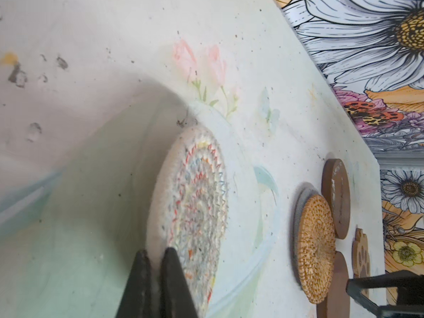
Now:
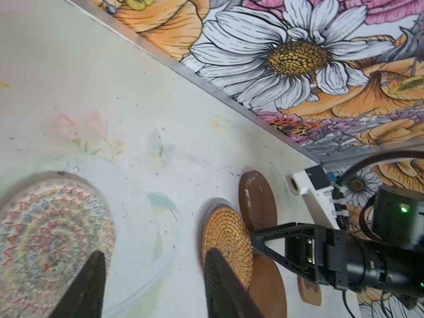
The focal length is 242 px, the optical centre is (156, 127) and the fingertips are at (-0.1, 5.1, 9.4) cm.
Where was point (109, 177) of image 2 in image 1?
[224, 139]
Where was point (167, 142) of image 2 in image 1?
[274, 106]
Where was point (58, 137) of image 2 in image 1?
[179, 74]
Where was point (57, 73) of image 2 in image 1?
out of view
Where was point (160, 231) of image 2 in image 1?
[262, 215]
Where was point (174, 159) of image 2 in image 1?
[278, 129]
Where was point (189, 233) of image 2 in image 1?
[284, 220]
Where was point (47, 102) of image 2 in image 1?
[170, 20]
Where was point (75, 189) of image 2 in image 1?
[215, 151]
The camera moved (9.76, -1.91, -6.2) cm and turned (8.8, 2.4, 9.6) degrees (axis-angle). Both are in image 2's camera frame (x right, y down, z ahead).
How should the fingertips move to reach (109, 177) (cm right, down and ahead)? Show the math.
Same point in image 1: (224, 139)
Lens distortion: small
With the camera's turn undone = (224, 139) rotated by (-8.8, -2.4, -9.6) degrees = (218, 165)
Parallax in x = 218 - 109 = 109 px
Pixels from centre = 218 - 156 = 62 px
Depth = (focal length * move right - pixels from centre * move ahead) / parallax = (242 * 9.76 - 62 * (-6.2)) / 109 = (2361.92 - (-384.4)) / 109 = 2746.32 / 109 = 25.2 cm
Right of the camera ~ -4.9 cm
Down from the camera ~ 4.8 cm
Offset = (right, down, depth) - fingertips = (-4.9, 4.8, 25.2) - (-0.1, 5.1, 9.4) = (-4.8, -0.3, 15.8) cm
Between the fingers? no
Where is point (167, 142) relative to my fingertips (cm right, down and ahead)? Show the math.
Same point in image 1: (274, 106)
Lens distortion: small
With the camera's turn undone = (274, 106) rotated by (-8.8, -2.4, -9.6) degrees = (259, 125)
Parallax in x = 259 - 167 = 92 px
Pixels from centre = 259 - 156 = 103 px
Depth = (focal length * move right - pixels from centre * move ahead) / parallax = (242 * 9.76 - 103 * (-6.2)) / 92 = (2361.92 - (-638.6)) / 92 = 3000.52 / 92 = 32.6 cm
Right of the camera = (x - centre x) * depth / focal length = (167 - 156) * 32.6 / 242 = 1.5 cm
Down from the camera = (y - centre y) * depth / focal length = (142 - 127) * 32.6 / 242 = 2.0 cm
Offset = (right, down, depth) - fingertips = (1.5, 2.0, 32.6) - (-0.1, 5.1, 9.4) = (1.6, -3.1, 23.2) cm
Between the fingers? no
